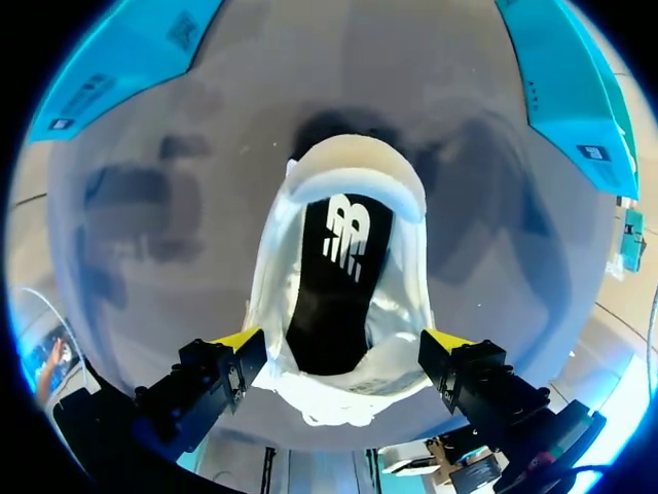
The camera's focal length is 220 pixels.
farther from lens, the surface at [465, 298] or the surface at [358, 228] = the surface at [465, 298]
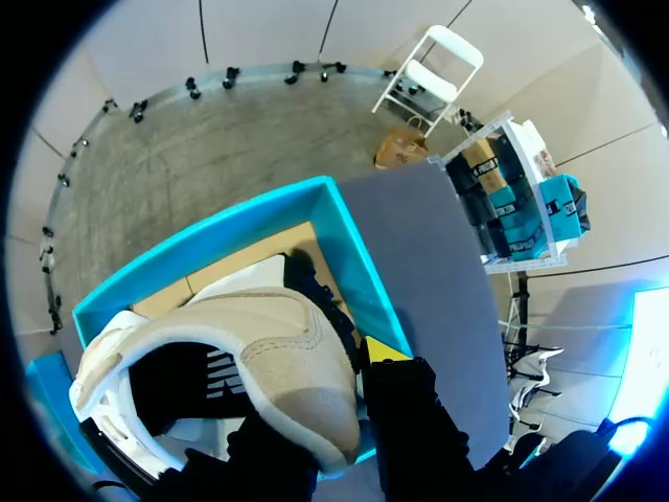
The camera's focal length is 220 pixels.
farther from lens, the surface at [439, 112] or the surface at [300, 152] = the surface at [439, 112]
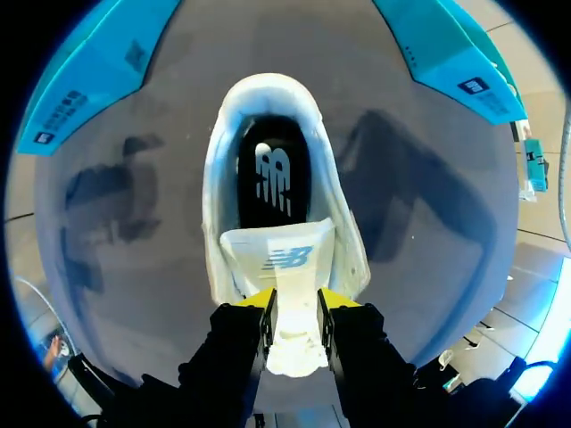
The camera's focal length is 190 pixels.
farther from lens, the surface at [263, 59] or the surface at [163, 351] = the surface at [163, 351]
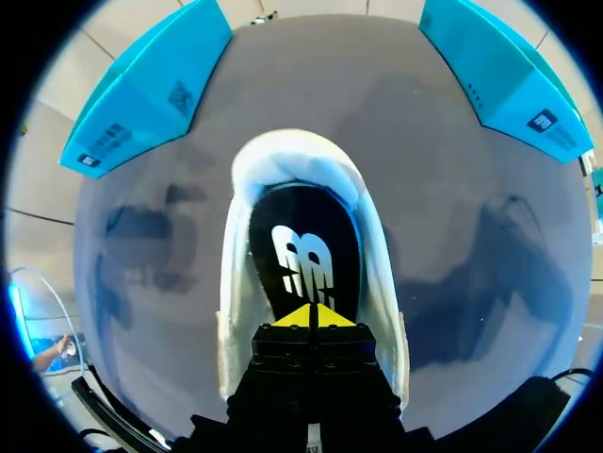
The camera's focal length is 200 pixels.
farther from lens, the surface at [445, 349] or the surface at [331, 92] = the surface at [331, 92]
